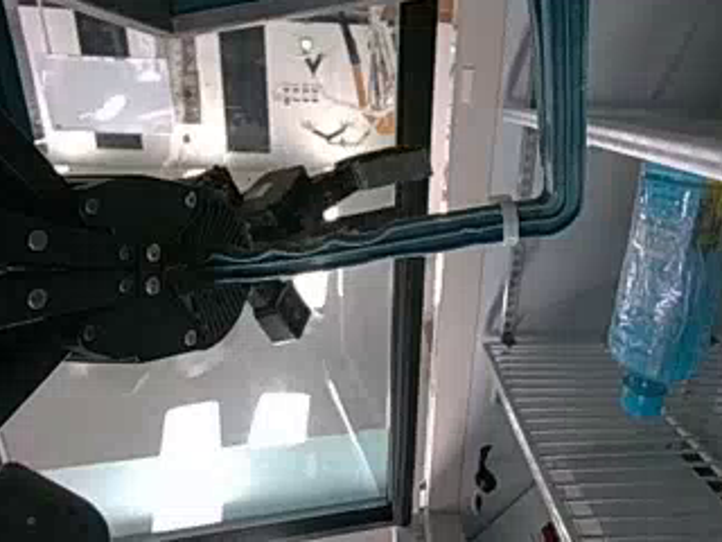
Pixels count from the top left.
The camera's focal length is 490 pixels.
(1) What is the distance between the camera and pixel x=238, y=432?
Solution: ~27.2 in
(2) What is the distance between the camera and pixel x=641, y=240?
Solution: ~12.5 in
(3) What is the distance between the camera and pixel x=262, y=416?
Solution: ~26.9 in
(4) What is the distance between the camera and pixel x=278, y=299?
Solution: ~18.5 in
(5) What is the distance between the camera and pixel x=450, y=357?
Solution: ~24.8 in
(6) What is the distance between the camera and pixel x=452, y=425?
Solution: ~26.3 in
